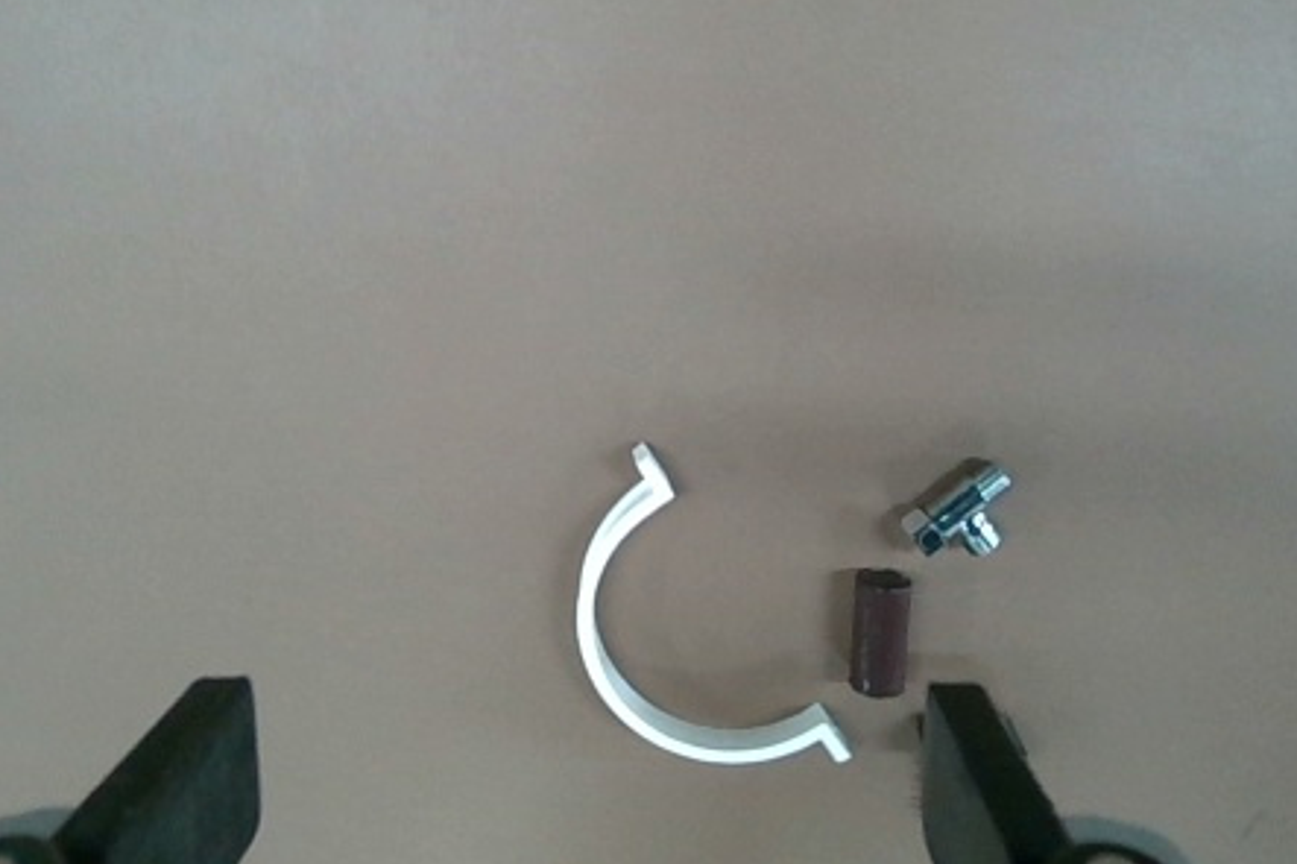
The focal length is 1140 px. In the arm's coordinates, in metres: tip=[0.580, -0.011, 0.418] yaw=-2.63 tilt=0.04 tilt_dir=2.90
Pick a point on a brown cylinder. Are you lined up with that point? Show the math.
Brown cylinder: pixel (882, 590)
Spot straight below the gripper: (620, 345)
Offset right in the picture: about 0.132 m
Offset up in the picture: about -0.127 m
Picture right, in the arm's axes = (cos(yaw), sin(yaw)) = (cos(-2.63), sin(-2.63)) = (-0.872, -0.490)
Picture up, in the arm's axes = (-sin(yaw), cos(yaw)) = (0.490, -0.872)
Move = offset right * picture right + offset up * picture up = 0.132 * (-0.872, -0.490) + (-0.127) * (0.490, -0.872) = (-0.177, 0.046) m
New position = tip + move = (0.580, -0.011) + (-0.177, 0.046) = (0.403, 0.035) m
Distance to move = sqrt((-0.177)^2 + 0.046^2) = 0.183 m
Lined up (within 0.02 m)? 0.183 >= 0.02, so no
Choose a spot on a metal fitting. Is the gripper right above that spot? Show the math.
Metal fitting: pixel (950, 516)
Spot straight below the gripper: (620, 345)
Offset right in the picture: about 0.168 m
Offset up in the picture: about -0.090 m
Picture right, in the arm's axes = (cos(yaw), sin(yaw)) = (cos(-2.63), sin(-2.63)) = (-0.872, -0.490)
Picture up, in the arm's axes = (-sin(yaw), cos(yaw)) = (0.490, -0.872)
Move = offset right * picture right + offset up * picture up = 0.168 * (-0.872, -0.490) + (-0.090) * (0.490, -0.872) = (-0.191, -0.004) m
New position = tip + move = (0.580, -0.011) + (-0.191, -0.004) = (0.389, -0.015) m
Distance to move = sqrt((-0.191)^2 + (-0.004)^2) = 0.191 m
Lined up (within 0.02 m)? 0.191 >= 0.02, so no
